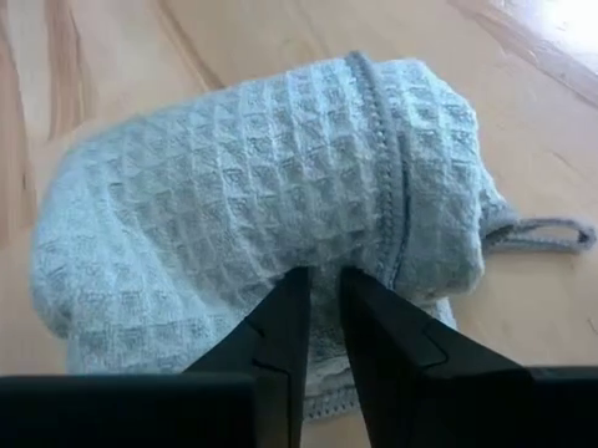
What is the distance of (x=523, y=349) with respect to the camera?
11.1 cm

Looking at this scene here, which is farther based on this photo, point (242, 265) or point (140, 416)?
point (242, 265)

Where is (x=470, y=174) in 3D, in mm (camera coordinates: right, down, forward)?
(40, -12, 96)

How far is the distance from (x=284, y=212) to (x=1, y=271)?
0.144 m

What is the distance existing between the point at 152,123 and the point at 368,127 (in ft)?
0.201

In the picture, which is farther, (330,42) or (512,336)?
(330,42)

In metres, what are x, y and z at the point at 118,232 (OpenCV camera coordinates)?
(-0.047, 0.002, 0.105)

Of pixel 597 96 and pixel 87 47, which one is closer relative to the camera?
pixel 597 96

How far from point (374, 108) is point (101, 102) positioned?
16.6 centimetres

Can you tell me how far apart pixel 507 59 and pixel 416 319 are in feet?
0.425

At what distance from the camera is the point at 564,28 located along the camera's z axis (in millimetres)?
157

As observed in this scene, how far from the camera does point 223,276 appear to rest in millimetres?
103

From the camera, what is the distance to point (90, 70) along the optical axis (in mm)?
224

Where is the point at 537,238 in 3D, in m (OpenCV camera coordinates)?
(0.072, 0.004, 0.122)

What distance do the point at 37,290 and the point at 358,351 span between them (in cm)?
7.9

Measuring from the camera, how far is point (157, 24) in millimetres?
228

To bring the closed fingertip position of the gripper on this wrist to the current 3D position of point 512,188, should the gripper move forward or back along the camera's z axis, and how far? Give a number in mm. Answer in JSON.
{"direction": "forward", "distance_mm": 24}

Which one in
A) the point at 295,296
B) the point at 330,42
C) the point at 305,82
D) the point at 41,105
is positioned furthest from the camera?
the point at 41,105

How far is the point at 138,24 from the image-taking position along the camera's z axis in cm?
23.3

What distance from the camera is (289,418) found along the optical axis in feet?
0.192

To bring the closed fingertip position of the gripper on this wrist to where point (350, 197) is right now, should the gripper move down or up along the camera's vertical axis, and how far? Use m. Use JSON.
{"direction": "up", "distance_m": 0.025}

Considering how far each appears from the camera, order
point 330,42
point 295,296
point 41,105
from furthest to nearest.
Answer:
point 41,105 > point 330,42 > point 295,296

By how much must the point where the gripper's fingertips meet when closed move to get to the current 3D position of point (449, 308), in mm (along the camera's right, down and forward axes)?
(34, 6, 10)

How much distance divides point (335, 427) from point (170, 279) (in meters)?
0.062

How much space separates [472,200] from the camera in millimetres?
97

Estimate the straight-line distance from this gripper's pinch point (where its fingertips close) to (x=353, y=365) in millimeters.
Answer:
20

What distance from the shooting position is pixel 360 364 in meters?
0.090
